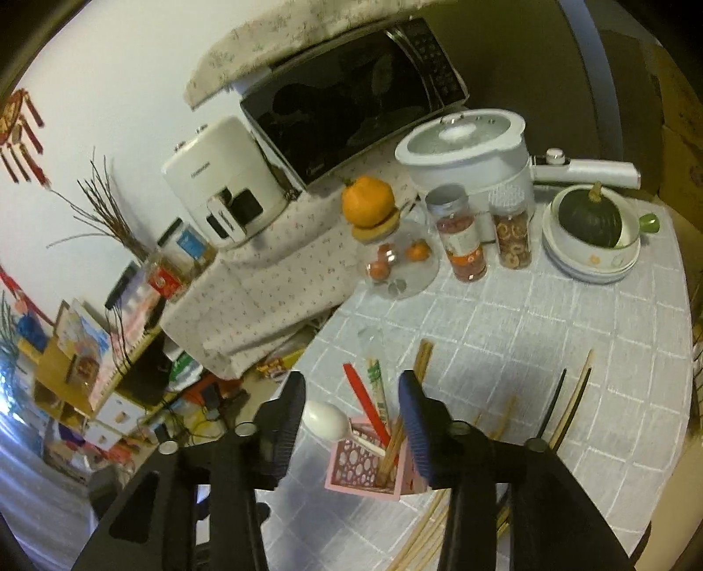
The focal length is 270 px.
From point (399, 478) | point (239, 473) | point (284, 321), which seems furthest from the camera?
point (284, 321)

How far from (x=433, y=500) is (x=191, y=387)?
2.959 feet

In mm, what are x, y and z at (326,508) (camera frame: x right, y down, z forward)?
(-36, 267, 289)

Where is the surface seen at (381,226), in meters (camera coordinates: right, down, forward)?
(0.041, -0.120, 0.383)

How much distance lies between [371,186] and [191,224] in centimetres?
53.7

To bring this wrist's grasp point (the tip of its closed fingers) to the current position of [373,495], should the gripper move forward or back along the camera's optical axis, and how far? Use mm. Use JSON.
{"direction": "forward", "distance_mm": 64}

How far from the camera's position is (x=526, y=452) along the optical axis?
62mm

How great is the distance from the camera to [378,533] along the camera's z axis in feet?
0.791

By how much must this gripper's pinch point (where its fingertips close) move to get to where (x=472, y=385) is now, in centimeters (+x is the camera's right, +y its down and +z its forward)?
(14.7, 5.9, 17.4)

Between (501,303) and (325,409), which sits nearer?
(325,409)

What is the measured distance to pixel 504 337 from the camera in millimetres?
315

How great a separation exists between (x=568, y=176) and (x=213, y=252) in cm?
78.8

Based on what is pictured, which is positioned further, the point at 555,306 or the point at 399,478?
the point at 555,306

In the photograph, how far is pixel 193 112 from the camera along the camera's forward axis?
1.764ft

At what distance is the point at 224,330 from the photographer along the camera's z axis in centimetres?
70.2

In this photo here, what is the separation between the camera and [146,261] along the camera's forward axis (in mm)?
559

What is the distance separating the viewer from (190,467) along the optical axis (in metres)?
0.059

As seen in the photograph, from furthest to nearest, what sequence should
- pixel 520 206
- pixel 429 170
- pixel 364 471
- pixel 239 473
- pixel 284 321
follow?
pixel 284 321, pixel 429 170, pixel 520 206, pixel 364 471, pixel 239 473

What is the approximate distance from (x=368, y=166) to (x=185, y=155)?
413 millimetres

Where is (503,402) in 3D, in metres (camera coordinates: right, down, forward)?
(0.177, 0.110, 0.270)

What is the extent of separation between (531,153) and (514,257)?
1.663 ft

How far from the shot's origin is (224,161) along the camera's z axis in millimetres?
477

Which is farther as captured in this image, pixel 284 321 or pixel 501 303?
pixel 284 321

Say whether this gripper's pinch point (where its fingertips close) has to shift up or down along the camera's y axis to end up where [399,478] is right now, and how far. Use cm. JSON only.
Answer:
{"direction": "down", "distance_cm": 10.5}

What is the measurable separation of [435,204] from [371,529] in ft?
1.358

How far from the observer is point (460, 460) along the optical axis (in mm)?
64

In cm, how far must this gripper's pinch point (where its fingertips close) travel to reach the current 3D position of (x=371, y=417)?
11.0
